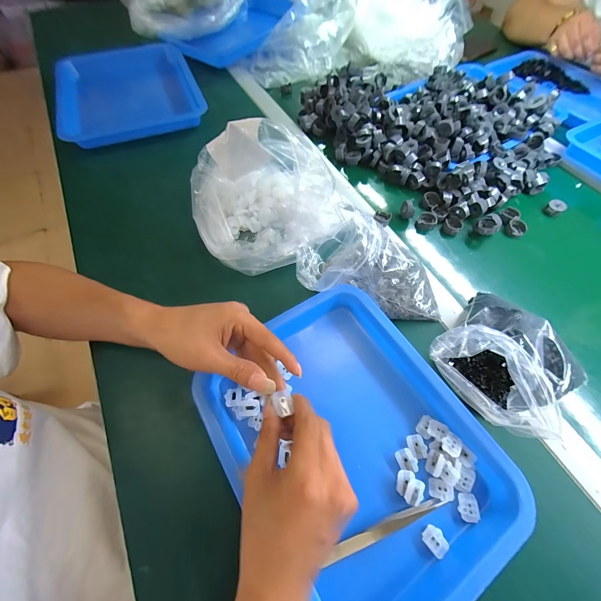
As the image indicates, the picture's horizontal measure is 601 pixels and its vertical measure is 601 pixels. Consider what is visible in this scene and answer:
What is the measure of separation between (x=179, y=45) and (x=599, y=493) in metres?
0.984

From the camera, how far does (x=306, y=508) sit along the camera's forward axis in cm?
16.4

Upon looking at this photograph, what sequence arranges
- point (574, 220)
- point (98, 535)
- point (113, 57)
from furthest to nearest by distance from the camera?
point (113, 57) > point (574, 220) > point (98, 535)

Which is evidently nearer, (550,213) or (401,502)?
(401,502)

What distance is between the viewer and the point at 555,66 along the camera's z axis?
0.646 metres

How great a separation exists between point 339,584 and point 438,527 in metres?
0.101

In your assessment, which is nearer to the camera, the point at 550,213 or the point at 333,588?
the point at 333,588

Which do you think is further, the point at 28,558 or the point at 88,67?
the point at 88,67

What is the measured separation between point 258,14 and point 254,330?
84.2 centimetres

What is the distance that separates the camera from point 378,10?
0.613 meters

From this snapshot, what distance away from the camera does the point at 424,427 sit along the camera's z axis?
28.2cm

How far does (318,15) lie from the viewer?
0.634m

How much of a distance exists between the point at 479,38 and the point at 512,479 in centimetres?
117.4

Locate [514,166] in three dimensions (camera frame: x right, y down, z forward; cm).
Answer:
(38.3, -24.1, 48.6)

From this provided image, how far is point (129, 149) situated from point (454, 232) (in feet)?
1.883

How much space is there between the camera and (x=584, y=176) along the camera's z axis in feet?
1.621

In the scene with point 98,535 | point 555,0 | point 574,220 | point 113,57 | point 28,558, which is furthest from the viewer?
point 555,0

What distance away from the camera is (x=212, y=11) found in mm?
617

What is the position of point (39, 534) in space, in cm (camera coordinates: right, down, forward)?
(-21.6, 19.3, 22.4)

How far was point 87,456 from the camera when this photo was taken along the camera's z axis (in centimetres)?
28.0

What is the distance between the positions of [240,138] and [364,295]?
256 millimetres

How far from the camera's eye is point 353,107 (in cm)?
50.5

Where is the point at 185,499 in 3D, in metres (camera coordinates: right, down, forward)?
(-0.108, 0.187, 0.254)
